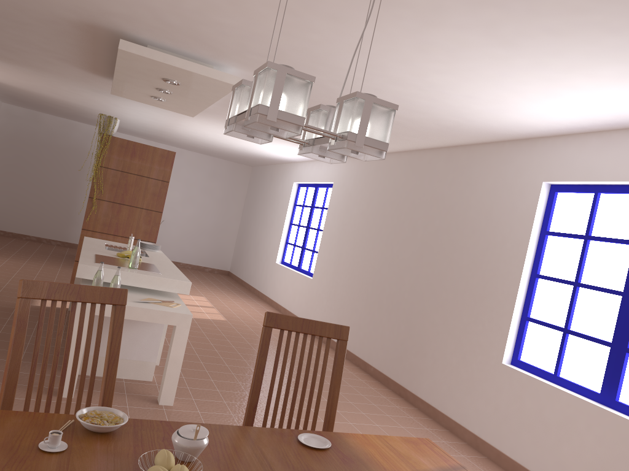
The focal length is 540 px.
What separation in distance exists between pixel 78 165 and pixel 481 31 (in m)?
9.96

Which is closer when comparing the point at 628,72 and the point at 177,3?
the point at 628,72

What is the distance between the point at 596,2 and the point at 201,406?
334 cm

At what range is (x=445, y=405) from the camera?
4.69 m

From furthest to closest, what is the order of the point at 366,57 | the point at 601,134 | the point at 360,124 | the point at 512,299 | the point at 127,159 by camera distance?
the point at 127,159
the point at 512,299
the point at 601,134
the point at 366,57
the point at 360,124

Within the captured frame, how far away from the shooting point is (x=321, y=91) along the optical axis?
4349 millimetres

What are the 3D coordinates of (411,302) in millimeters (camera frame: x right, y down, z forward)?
(972, 676, 5471)

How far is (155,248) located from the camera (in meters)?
5.94

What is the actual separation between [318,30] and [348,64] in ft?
1.69

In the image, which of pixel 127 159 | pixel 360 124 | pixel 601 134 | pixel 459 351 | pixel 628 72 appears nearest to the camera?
pixel 360 124

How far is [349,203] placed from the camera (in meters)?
7.25

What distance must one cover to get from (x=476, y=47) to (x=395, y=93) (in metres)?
1.18

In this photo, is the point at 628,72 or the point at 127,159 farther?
the point at 127,159

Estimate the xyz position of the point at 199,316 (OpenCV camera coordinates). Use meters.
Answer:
(-1.48, 1.04, 6.98)

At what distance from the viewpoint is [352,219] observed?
23.1 feet

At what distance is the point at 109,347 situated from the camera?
5.95 ft

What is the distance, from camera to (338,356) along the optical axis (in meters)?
2.08

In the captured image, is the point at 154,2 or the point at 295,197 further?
the point at 295,197

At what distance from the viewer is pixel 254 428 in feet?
5.65

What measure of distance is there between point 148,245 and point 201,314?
163 centimetres

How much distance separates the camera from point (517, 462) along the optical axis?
12.7 feet

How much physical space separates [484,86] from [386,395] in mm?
3100

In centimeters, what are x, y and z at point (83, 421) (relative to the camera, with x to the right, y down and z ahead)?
(-61, 49, 143)
